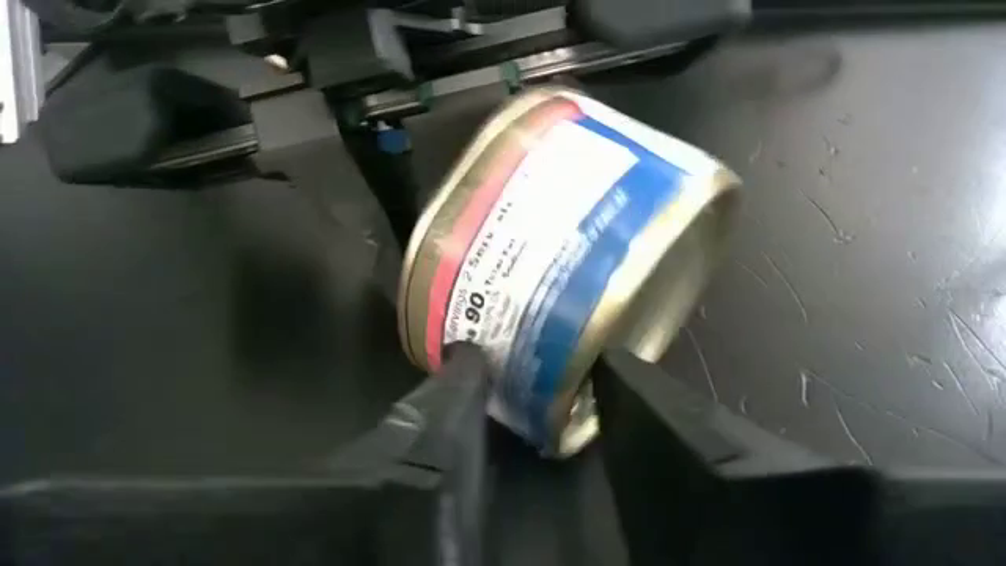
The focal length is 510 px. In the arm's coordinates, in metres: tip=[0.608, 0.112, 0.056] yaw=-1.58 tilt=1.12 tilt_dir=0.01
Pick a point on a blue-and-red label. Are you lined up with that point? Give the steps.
Blue-and-red label: pixel (549, 236)
Where the gripper would land if lowered vertically: (550, 366)
Gap right in the image ~ 0.000 m
Gap up in the image ~ 0.016 m
Image right, in the arm's axes = (cos(yaw), sin(yaw)) = (cos(-1.58), sin(-1.58)) = (-0.009, -1.000)
Image up, in the arm's axes = (-sin(yaw), cos(yaw)) = (1.000, -0.009)
Move = gap right * image right + gap up * image up = 0.000 * (-0.009, -1.000) + 0.016 * (1.000, -0.009) = (0.016, 0.000) m
New position = tip + move = (0.608, 0.112) + (0.016, 0.000) = (0.624, 0.112) m
Length of the move = sqrt(0.016**2 + 0.000**2) = 0.016 m
Lined up (within 0.02 m)? 0.016 < 0.02, so yes
